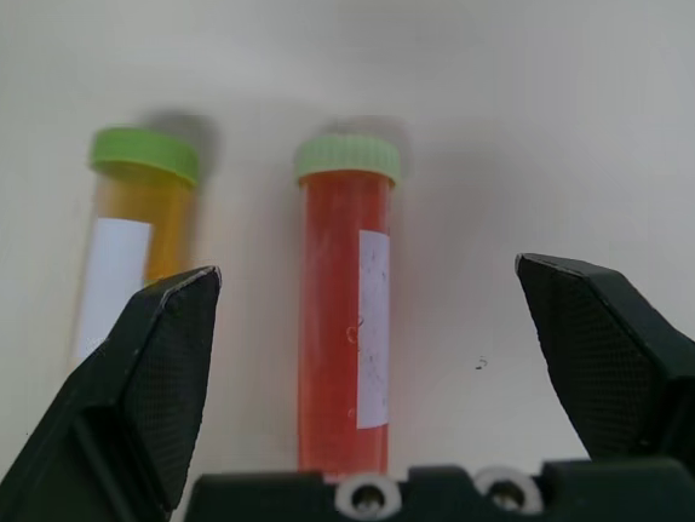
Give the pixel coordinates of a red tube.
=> (344, 333)
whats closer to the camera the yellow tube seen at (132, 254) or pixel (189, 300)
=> pixel (189, 300)
